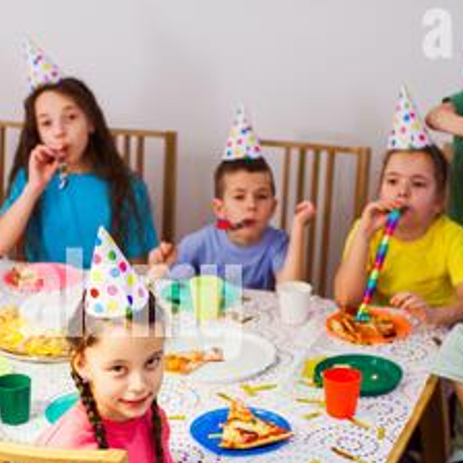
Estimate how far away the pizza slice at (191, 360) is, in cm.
214.5
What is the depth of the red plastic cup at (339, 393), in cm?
190.2
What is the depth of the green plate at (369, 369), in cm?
208.0
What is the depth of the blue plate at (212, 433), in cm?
189.0
